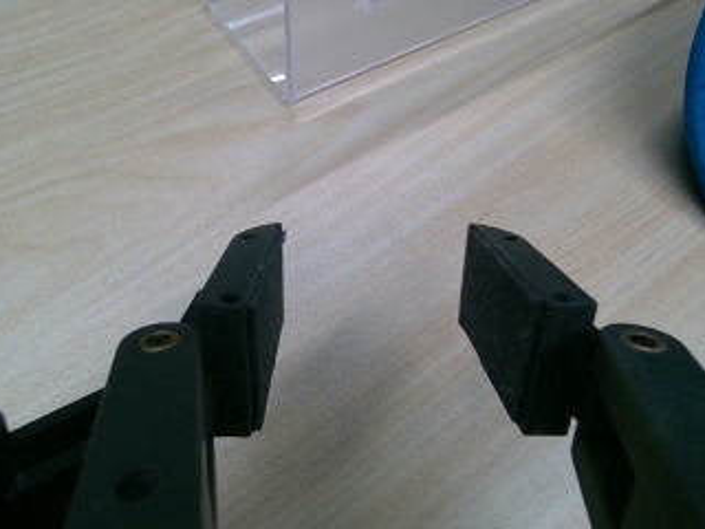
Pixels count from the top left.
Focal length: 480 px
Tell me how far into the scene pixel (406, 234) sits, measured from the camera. 15 cm
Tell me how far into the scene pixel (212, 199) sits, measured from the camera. 15 cm
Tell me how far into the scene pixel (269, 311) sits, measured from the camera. 9 cm
